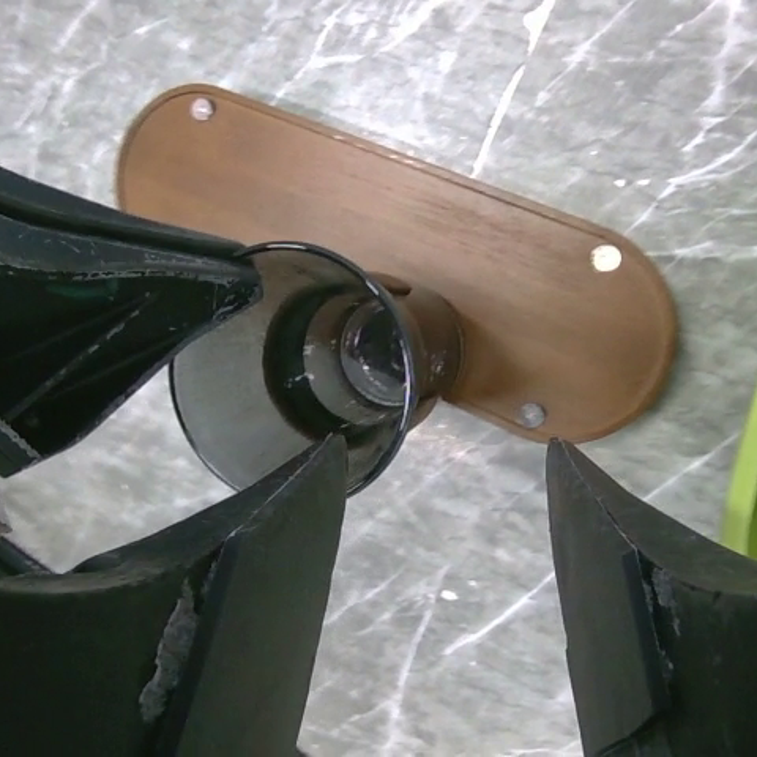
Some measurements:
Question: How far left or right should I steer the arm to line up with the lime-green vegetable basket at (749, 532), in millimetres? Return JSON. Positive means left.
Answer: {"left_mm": -106}

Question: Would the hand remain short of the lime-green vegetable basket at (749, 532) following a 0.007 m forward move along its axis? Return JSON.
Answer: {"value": true}

